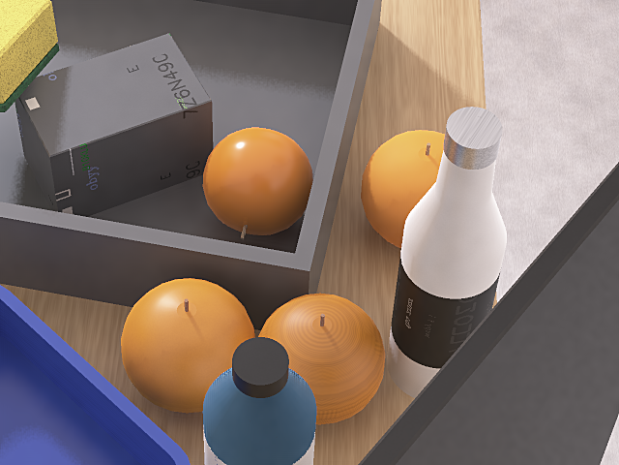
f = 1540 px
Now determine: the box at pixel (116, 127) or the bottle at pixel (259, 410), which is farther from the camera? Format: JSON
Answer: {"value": "box"}
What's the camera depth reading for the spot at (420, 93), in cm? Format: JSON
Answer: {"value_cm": 114.9}
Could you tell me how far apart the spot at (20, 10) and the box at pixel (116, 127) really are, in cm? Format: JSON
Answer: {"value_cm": 11.0}
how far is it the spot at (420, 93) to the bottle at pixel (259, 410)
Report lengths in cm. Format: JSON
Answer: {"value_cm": 40.1}
